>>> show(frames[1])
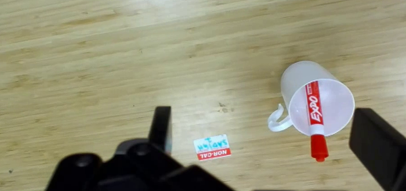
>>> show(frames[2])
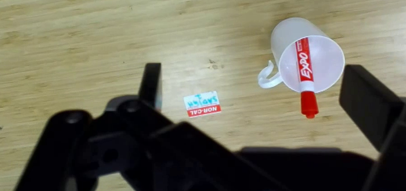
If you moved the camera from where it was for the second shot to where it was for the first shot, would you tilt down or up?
up
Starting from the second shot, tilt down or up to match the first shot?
up
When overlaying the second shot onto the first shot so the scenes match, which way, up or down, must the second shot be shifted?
down
